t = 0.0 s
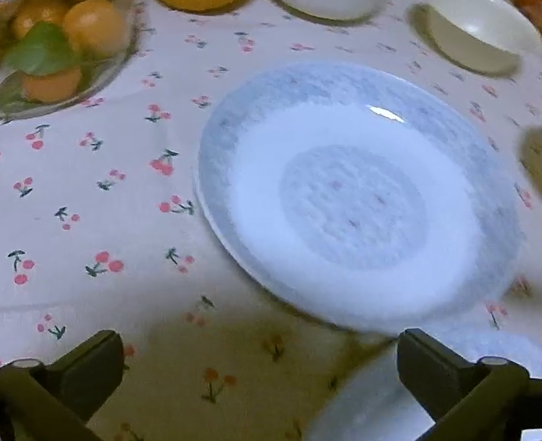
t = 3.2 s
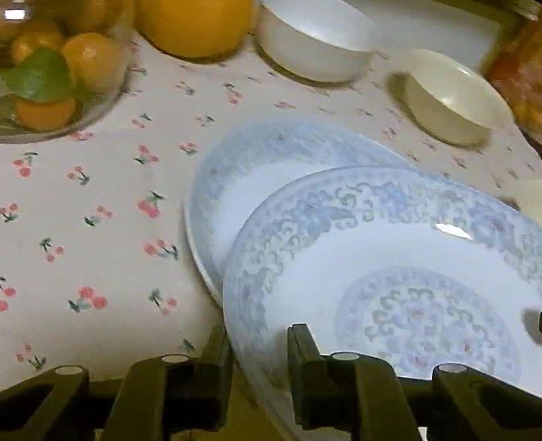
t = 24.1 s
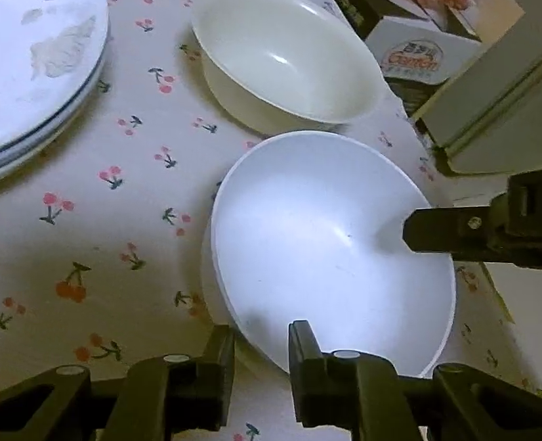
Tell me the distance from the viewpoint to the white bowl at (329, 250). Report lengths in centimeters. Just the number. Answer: 22.2
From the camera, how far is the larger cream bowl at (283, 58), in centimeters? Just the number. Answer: 29.9
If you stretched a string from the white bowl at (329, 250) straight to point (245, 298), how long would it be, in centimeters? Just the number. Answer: 4.9
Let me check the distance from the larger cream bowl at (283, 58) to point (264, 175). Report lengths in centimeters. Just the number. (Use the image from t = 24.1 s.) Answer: 12.6
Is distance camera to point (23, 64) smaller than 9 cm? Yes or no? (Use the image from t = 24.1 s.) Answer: No.
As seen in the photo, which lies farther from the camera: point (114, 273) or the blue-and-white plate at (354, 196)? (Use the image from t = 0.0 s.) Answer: blue-and-white plate at (354, 196)
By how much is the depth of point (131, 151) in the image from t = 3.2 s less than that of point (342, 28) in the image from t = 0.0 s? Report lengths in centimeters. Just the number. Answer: 9.3
